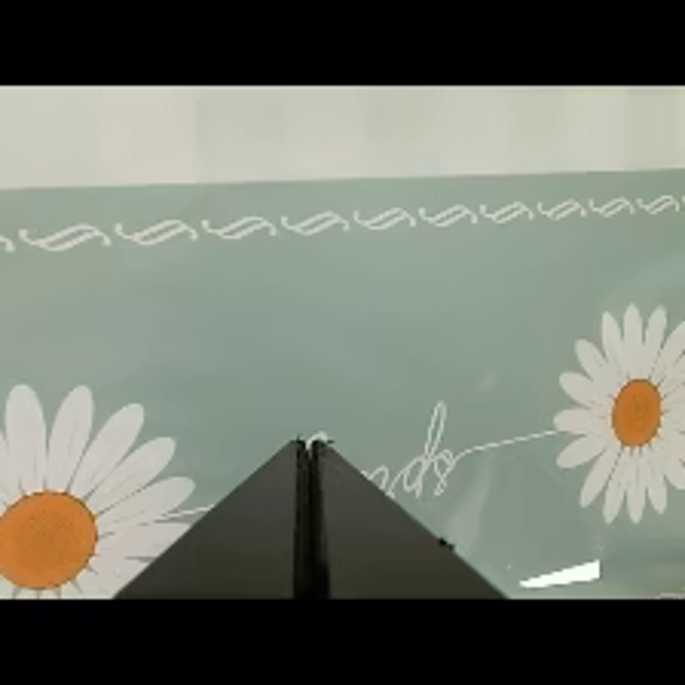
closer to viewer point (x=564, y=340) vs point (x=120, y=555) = point (x=120, y=555)
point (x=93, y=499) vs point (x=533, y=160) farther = point (x=533, y=160)
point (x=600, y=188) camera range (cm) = 38
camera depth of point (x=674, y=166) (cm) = 40
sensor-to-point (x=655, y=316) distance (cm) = 40
